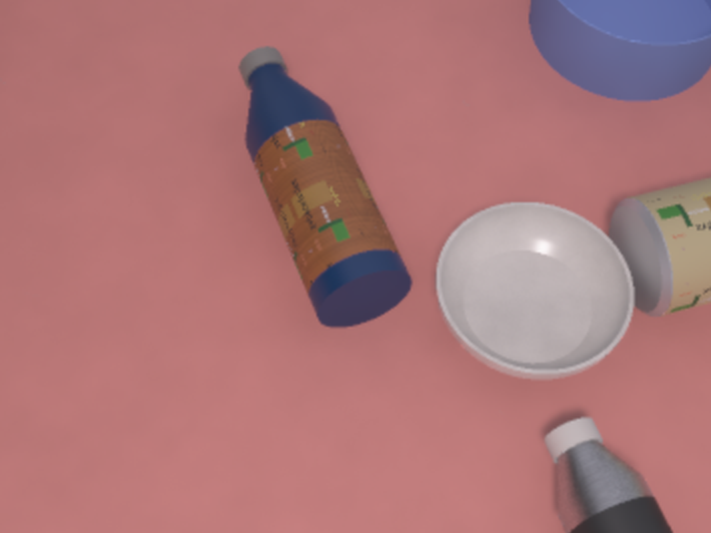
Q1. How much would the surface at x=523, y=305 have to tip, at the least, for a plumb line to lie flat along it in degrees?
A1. 90

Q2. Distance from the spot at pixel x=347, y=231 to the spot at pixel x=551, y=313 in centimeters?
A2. 14

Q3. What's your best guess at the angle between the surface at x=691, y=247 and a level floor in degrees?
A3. 28

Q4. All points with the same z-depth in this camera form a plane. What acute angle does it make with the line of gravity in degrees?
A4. 59

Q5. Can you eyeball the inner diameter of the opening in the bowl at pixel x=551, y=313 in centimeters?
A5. 11

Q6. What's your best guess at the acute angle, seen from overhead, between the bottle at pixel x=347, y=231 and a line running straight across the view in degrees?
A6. 69

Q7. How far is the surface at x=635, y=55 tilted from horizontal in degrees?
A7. 87

